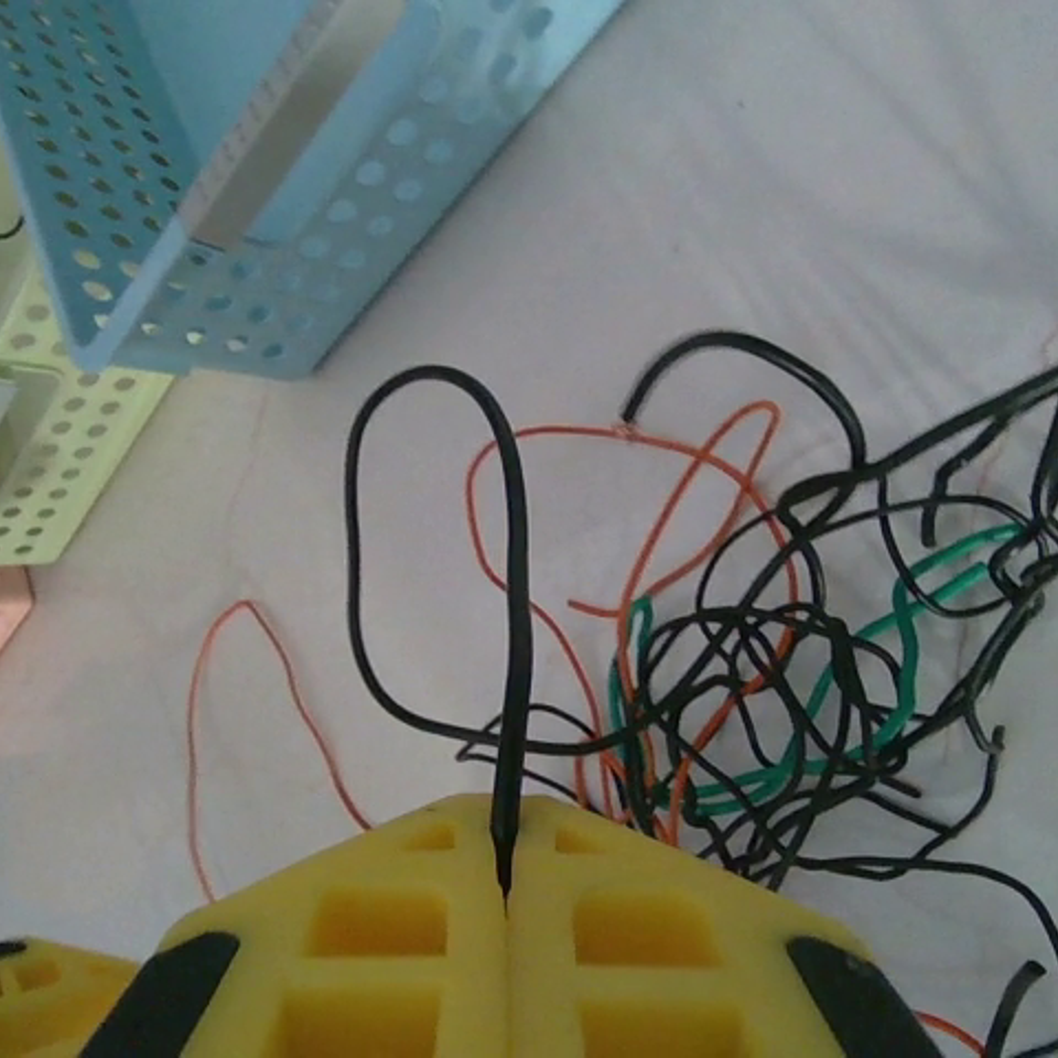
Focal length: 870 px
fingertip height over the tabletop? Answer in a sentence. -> The drop is 12.8 cm.
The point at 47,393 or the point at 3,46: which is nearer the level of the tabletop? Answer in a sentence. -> The point at 47,393 is lower.
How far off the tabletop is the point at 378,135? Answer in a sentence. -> It's 4.8 cm up.
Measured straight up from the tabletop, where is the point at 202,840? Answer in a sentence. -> It's 0.0 cm up.
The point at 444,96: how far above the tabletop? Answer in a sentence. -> It's 3.7 cm up.
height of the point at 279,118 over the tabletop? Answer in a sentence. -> It's 8.0 cm up.
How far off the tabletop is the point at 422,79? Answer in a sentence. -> It's 4.6 cm up.
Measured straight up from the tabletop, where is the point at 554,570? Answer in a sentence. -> Its height is 0.0 cm.
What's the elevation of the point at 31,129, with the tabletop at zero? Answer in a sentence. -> It's 7.6 cm up.
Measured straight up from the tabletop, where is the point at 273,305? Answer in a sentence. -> Its height is 4.0 cm.
